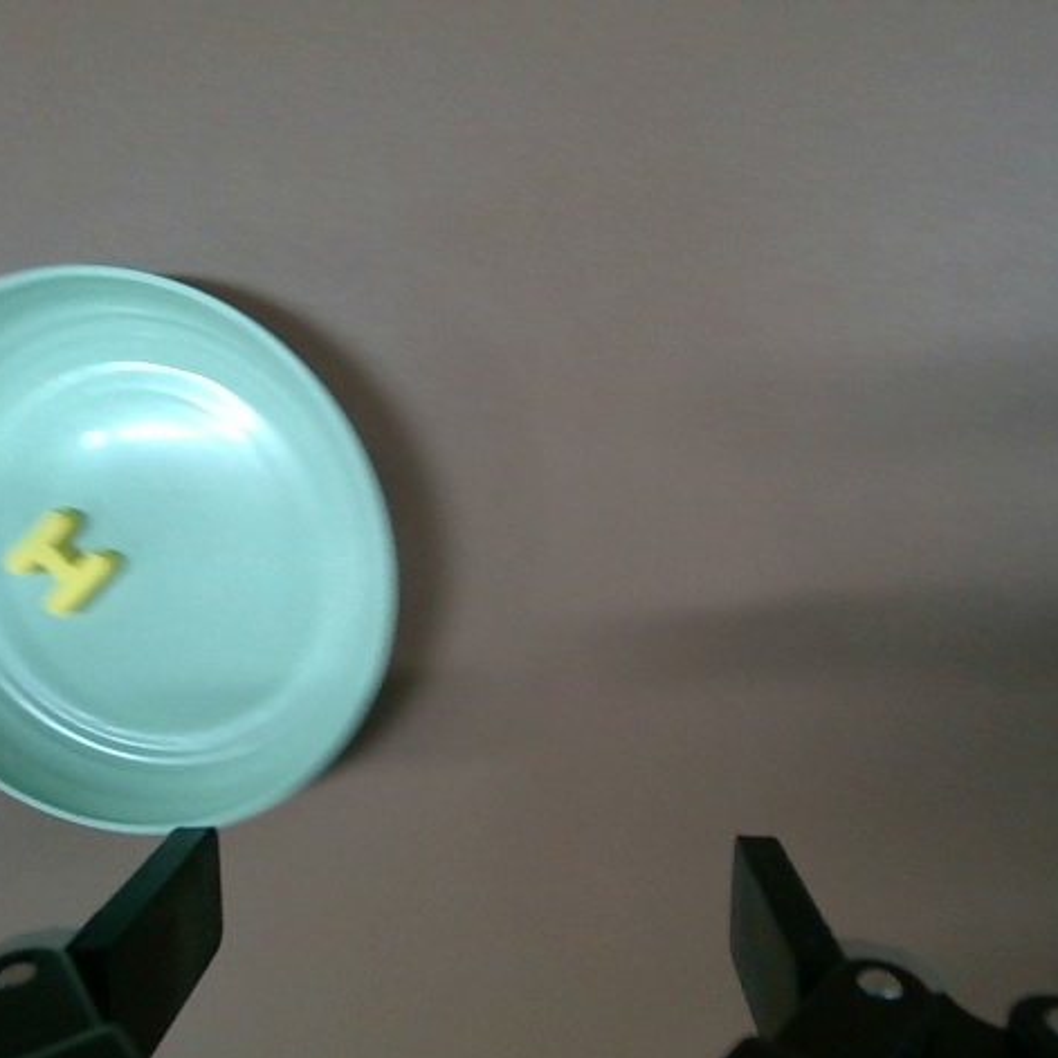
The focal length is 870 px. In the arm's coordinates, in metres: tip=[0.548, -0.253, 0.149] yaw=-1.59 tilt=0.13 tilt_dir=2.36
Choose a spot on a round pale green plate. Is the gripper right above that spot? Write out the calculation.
Round pale green plate: at (117, 398)
Spot straight below the gripper: (541, 644)
Gap right in the image ≈ -0.148 m
Gap up in the image ≈ 0.091 m
Image right, in the arm's axes = (cos(yaw), sin(yaw)) = (cos(-1.59), sin(-1.59)) = (-0.019, -1.000)
Image up, in the arm's axes = (-sin(yaw), cos(yaw)) = (1.000, -0.019)
Move = gap right · image right + gap up · image up = -0.148 · (-0.019, -1.000) + 0.091 · (1.000, -0.019) = (0.094, 0.146) m
Goal = tip + move = (0.548, -0.253) + (0.094, 0.146) = (0.642, -0.107) m
Length of the move = √(0.094² + 0.146²) = 0.174 m
Lined up (within 0.02 m)? 0.174 ≥ 0.02, so no
